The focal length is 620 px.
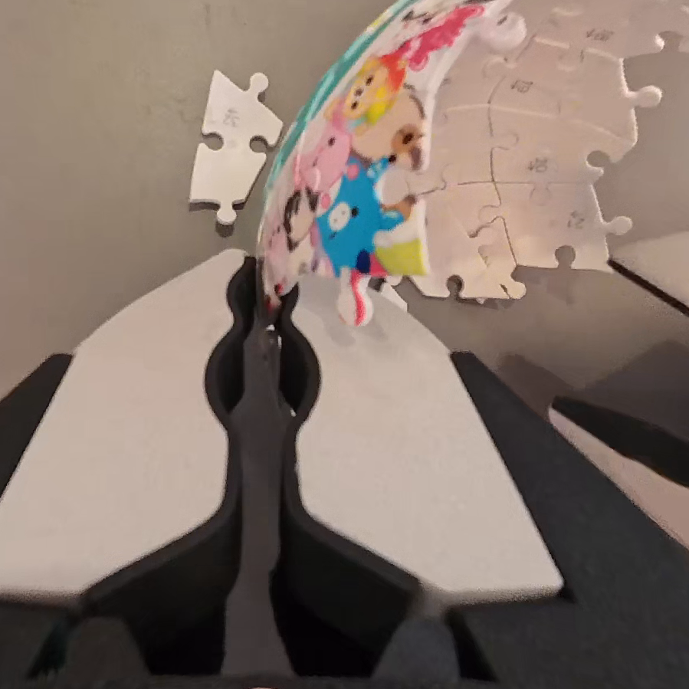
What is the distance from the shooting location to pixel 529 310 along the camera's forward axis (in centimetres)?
20.8

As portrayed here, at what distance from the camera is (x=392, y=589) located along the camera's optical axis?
0.067 m

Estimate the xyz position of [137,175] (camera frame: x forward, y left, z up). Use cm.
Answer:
(17.1, 6.2, 5.0)

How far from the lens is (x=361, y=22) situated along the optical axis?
0.633ft

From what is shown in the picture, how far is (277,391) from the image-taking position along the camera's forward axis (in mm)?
181

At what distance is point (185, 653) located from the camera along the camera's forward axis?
0.565 ft

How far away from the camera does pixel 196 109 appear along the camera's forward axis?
0.177 m

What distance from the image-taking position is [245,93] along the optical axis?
7.05 inches

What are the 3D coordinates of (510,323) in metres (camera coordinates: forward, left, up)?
(0.206, -0.051, 0.008)

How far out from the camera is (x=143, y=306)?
4.03 inches

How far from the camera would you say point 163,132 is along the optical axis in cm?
17.4
